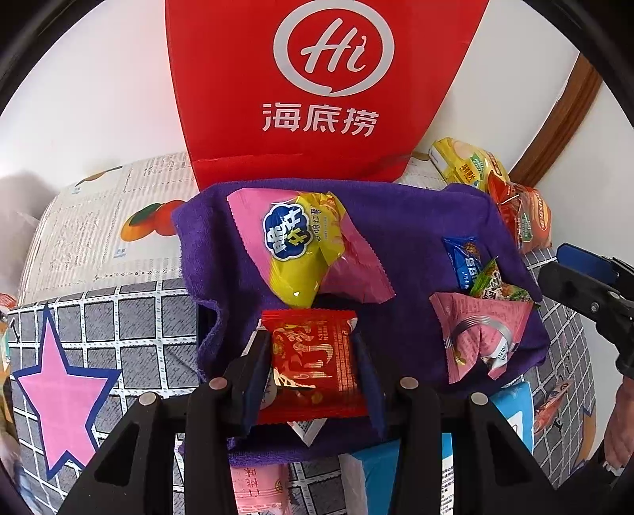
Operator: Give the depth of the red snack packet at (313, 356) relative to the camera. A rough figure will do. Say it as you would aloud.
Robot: One hundred four millimetres.
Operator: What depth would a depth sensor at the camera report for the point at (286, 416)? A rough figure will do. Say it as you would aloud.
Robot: Ninety-two millimetres.
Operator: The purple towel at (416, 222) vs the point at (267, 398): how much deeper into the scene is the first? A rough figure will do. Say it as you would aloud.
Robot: One hundred forty-two millimetres.
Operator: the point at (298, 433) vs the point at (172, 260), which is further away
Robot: The point at (172, 260).
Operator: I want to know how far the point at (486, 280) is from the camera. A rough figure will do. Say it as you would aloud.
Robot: One hundred ninety millimetres.
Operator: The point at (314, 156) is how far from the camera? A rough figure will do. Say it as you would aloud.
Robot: Two hundred five millimetres.
